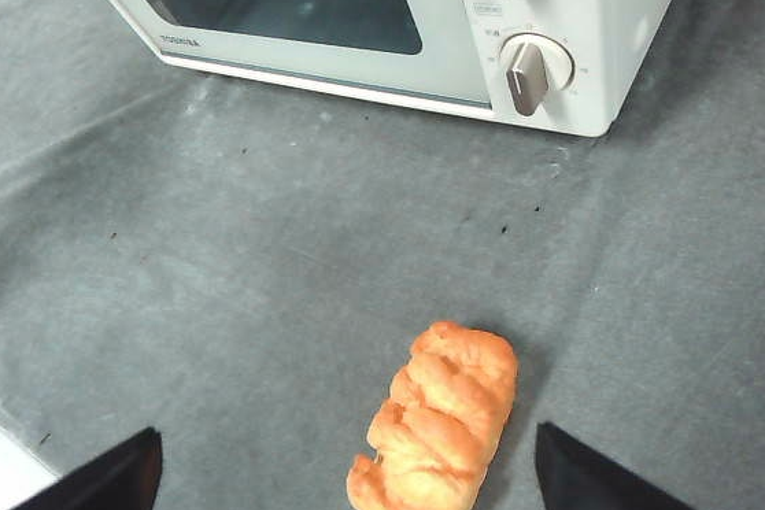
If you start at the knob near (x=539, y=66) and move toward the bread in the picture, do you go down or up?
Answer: down
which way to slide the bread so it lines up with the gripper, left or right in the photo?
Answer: left
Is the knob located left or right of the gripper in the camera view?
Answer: right
